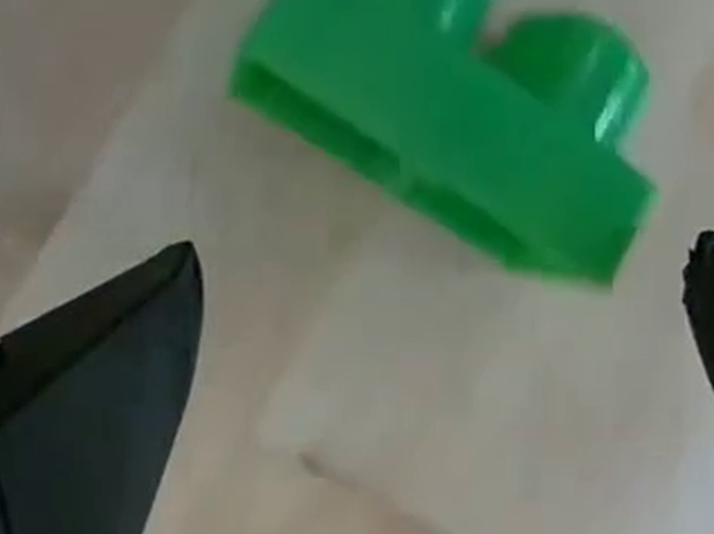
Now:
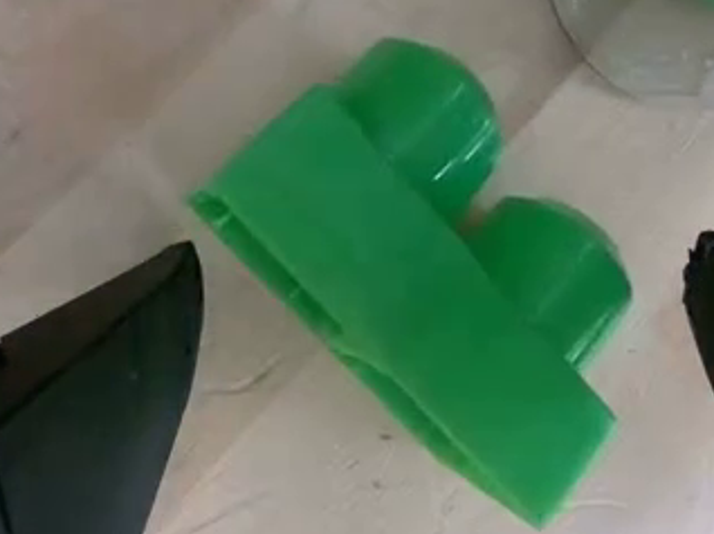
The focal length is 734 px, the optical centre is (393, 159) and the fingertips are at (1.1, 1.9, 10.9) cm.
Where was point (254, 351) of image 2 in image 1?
[326, 211]
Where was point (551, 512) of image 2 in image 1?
[616, 268]
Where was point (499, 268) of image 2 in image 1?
[524, 75]
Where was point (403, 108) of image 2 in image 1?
out of view
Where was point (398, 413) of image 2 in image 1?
[466, 235]
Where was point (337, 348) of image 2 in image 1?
[398, 184]
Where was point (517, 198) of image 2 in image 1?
[528, 13]
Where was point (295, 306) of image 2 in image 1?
[351, 158]
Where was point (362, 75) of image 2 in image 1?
out of view
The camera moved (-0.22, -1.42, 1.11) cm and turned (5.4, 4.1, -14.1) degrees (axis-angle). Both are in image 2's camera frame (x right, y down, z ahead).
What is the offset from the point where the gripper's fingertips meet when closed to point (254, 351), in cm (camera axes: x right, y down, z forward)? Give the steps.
In image 1: (326, 211)
Lens distortion: small
With the camera's turn undone = (326, 211) rotated by (-5.4, -4.1, 14.1) degrees = (253, 257)
Shift in y = 257 - 351 = -94 px
Pixels from centre = 257 - 159 = 98 px
Depth = (focal length * move down - pixels from centre * move ahead) / shift = (734 * (-1.42) - 98 * 1.11) / (-94) = (-1042.28 - 108.78) / (-94) = -1151.06 / (-94) = 12.2 cm
Right of the camera = (x - centre x) * depth / focal length = (254 - 393) * 12.2 / 734 = -2.3 cm
Down from the camera = (y - centre y) * depth / focal length = (351 - 159) * 12.2 / 734 = 3.2 cm
From the fingertips = (right, down, depth) - fingertips = (-2.3, 3.2, 12.2) - (1.1, 1.9, 10.9) = (-3.4, 1.3, 1.3) cm
Between the fingers? maybe
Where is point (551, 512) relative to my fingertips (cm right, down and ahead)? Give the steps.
In image 1: (616, 268)
Lens distortion: small
With the camera's turn undone = (616, 268) rotated by (-5.4, -4.1, 14.1) degrees = (523, 382)
Shift in y = 382 - 512 = -130 px
Pixels from centre = 382 - 159 = 223 px
Depth = (focal length * move down - pixels from centre * move ahead) / shift = (734 * (-1.42) - 223 * 1.11) / (-130) = (-1042.28 - 247.53) / (-130) = -1289.81 / (-130) = 9.9 cm
Right of the camera = (x - centre x) * depth / focal length = (551 - 393) * 9.9 / 734 = 2.1 cm
Down from the camera = (y - centre y) * depth / focal length = (512 - 159) * 9.9 / 734 = 4.8 cm
From the fingertips = (right, down, depth) - fingertips = (2.1, 4.8, 9.9) - (1.1, 1.9, 10.9) = (1.0, 2.9, -1.0) cm
Between the fingers? no
